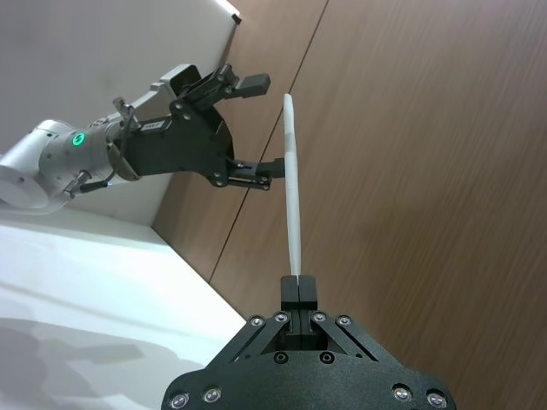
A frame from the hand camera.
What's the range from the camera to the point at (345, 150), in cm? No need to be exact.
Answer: 60 cm
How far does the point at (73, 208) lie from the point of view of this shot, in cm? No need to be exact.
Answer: 86 cm
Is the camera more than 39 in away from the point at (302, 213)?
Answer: No
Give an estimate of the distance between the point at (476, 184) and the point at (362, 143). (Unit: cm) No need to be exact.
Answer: 20 cm
